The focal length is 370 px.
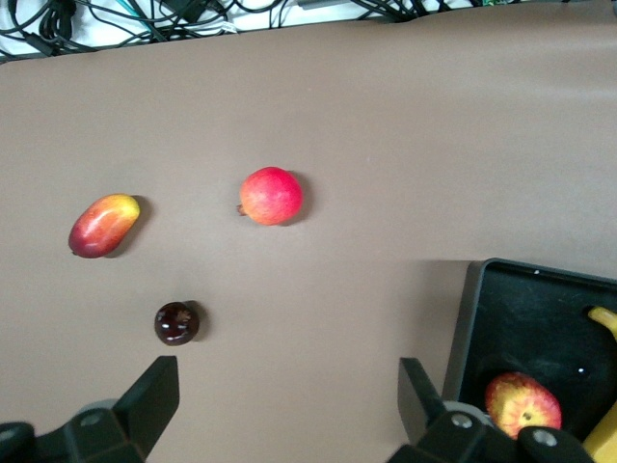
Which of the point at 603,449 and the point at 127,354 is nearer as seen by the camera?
the point at 603,449

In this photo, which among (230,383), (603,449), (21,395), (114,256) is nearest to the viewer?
(603,449)

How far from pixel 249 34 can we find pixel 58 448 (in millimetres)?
557

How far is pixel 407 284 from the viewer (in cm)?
49.3

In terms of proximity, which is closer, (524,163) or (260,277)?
(524,163)

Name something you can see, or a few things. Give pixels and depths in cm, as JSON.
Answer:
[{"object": "small dark round fruit", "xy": [176, 323], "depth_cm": 50.8}]

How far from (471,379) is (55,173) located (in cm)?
69.6

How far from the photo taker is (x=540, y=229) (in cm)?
46.0

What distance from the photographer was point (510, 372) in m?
0.449

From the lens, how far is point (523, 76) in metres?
0.462

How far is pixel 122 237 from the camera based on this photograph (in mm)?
551

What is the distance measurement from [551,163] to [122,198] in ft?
1.884

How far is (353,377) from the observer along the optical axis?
508 millimetres

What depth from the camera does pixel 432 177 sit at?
1.592 ft

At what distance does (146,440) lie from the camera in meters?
0.123

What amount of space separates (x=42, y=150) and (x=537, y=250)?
75.2 centimetres

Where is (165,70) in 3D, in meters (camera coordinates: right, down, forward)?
(-0.222, -0.249, 0.562)

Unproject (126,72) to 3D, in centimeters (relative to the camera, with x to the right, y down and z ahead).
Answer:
(-28.7, -25.3, 57.6)
